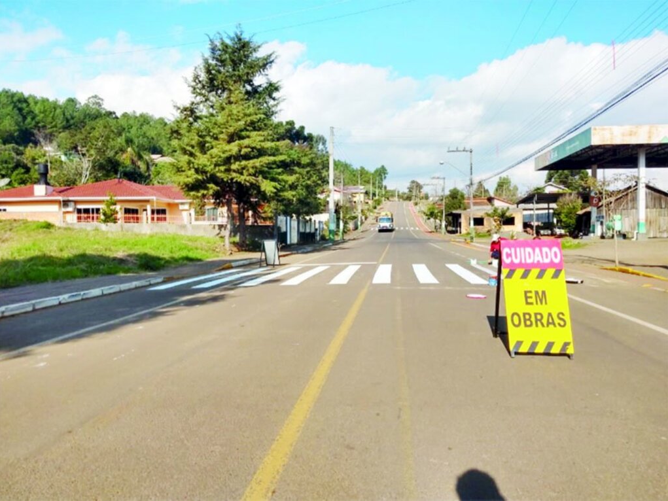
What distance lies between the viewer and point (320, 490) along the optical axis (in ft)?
11.4

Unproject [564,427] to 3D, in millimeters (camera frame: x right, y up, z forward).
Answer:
(1898, -1459, 4486)

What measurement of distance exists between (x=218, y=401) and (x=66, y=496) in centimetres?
181

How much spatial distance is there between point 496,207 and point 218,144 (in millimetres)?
58843

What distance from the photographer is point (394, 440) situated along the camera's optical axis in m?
4.20

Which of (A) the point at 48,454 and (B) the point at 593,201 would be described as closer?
(A) the point at 48,454

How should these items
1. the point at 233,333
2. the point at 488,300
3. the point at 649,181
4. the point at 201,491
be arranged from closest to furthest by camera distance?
the point at 201,491 < the point at 233,333 < the point at 488,300 < the point at 649,181

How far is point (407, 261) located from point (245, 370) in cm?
1836

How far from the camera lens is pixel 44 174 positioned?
1901 inches

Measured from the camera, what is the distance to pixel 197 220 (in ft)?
170

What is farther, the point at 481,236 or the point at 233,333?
the point at 481,236

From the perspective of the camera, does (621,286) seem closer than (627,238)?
Yes

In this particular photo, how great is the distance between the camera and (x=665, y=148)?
4314cm

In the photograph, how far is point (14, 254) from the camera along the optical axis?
2002 centimetres

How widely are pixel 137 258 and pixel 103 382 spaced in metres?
17.0

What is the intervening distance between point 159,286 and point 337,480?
43.4ft

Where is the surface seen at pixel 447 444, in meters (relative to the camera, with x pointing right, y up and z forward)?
(0.87, -1.48, 4.15)

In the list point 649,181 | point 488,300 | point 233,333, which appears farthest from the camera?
point 649,181

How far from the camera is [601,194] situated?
87.8ft

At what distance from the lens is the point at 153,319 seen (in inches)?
385

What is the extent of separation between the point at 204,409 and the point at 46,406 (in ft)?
5.08

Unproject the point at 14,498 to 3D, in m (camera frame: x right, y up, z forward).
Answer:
(-1.99, -1.55, 3.39)

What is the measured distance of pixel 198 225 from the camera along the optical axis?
3987 centimetres
